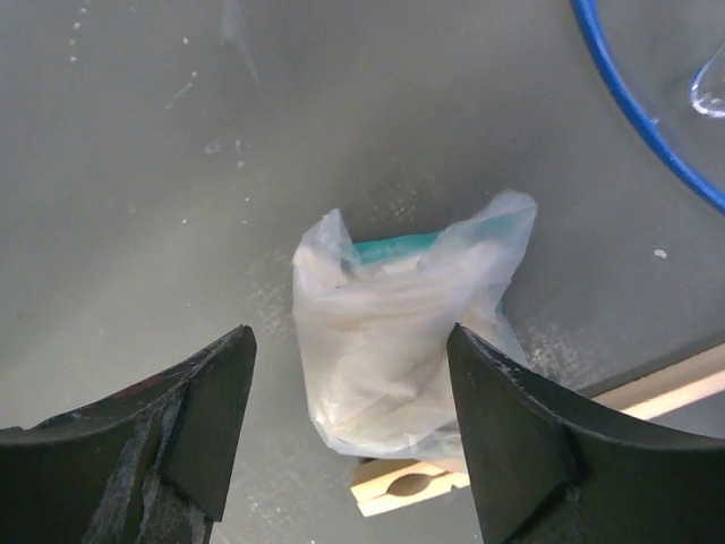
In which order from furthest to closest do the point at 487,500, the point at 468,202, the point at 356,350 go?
1. the point at 468,202
2. the point at 356,350
3. the point at 487,500

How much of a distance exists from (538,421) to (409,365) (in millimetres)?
66

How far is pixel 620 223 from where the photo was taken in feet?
0.50

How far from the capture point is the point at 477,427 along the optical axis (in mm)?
113

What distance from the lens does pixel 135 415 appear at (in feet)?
0.25

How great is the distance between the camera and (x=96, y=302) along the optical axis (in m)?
0.19

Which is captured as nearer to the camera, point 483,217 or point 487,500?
point 487,500

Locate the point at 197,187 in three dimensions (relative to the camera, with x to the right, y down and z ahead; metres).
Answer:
(-0.065, -0.035, 0.174)

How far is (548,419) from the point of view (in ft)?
0.25

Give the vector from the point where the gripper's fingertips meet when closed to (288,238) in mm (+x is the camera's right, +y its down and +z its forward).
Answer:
(-25, -35, 23)

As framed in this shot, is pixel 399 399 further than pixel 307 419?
No

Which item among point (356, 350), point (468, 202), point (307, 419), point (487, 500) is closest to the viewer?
point (487, 500)

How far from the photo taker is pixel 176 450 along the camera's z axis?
0.275 feet

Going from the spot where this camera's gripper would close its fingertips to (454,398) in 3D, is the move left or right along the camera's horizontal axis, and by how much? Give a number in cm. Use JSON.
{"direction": "right", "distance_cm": 3.3}

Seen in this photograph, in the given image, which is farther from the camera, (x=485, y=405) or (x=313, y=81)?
(x=313, y=81)

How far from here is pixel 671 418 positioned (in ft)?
0.53

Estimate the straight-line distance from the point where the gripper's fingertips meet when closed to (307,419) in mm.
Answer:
58

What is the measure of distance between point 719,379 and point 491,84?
12.5 centimetres

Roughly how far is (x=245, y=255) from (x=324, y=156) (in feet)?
0.16

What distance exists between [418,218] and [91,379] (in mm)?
164

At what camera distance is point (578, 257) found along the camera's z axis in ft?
0.51

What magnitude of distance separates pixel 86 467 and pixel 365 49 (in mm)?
147

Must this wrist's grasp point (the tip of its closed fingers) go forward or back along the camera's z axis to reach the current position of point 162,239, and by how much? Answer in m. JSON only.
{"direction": "forward", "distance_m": 0.032}

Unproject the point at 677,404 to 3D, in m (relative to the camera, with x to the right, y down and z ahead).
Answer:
(0.107, 0.044, 0.149)

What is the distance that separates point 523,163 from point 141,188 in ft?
0.48

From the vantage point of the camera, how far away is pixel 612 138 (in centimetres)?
14.7

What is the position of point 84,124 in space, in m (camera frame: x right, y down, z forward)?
(-0.112, -0.061, 0.177)
